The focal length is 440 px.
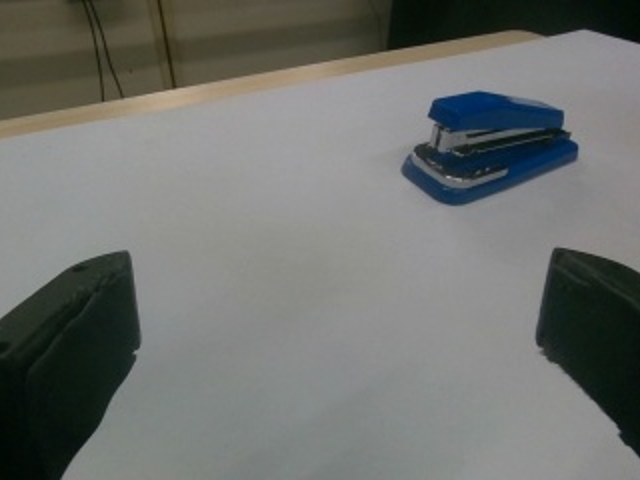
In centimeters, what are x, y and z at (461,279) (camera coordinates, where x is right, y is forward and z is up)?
(7.5, 23.6, -2.1)

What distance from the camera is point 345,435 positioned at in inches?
6.62

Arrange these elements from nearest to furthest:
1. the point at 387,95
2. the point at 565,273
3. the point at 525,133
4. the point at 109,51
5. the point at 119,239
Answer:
the point at 565,273, the point at 119,239, the point at 525,133, the point at 387,95, the point at 109,51

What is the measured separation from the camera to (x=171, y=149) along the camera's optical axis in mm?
330

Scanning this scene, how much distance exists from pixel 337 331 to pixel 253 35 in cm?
152.0

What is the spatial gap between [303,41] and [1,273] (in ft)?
5.217

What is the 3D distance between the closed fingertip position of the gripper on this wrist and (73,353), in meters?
0.064

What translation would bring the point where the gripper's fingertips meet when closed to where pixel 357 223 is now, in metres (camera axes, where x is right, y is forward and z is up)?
(0.020, 0.155, 0.018)

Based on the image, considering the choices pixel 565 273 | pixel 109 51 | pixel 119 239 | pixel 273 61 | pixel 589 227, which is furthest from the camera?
pixel 273 61

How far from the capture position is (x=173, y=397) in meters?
0.176

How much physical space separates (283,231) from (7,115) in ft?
4.309

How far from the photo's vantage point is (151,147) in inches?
13.03

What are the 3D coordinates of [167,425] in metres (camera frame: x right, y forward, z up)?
(-0.060, 0.167, -0.073)

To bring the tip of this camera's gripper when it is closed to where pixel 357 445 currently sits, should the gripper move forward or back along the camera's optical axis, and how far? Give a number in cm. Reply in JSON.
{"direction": "forward", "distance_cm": 5.1}

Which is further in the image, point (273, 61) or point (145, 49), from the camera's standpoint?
point (273, 61)

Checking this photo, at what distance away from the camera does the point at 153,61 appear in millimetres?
1356

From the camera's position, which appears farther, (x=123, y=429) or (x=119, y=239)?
(x=119, y=239)

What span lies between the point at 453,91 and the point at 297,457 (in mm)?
381

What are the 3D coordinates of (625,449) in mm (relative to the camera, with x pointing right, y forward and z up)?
(115, 170, -79)

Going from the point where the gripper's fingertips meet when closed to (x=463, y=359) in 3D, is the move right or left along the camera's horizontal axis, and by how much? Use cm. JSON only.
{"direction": "right", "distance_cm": 6.1}

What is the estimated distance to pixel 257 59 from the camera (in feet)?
5.110

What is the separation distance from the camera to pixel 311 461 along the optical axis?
16.0 cm

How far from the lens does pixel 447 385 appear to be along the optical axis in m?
0.187

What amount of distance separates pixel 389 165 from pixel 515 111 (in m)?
0.088

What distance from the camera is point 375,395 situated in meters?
0.182

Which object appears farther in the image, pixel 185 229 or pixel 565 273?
pixel 185 229
